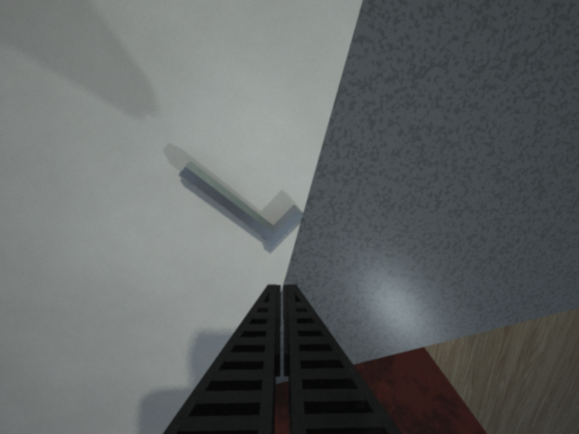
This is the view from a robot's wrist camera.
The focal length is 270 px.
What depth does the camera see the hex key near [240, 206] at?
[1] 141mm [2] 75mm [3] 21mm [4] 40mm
1
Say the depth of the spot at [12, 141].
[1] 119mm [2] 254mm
1
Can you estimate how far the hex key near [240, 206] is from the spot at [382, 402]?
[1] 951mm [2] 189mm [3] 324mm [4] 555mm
4
